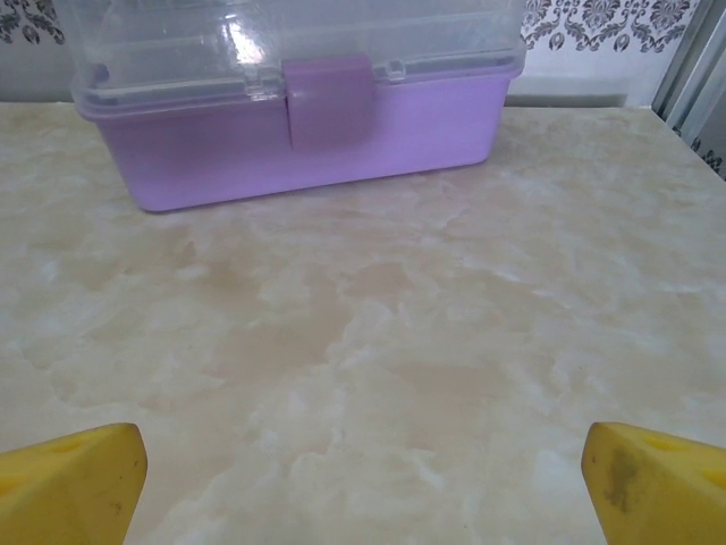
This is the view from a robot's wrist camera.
[request] If the robot grabbed at the view's centre and missed the lid, which way should the next attempt move, right or left?
[reply] left
[request] Turn this photo 90° to the right: does the lid end up below or above the purple latch?
[reply] above
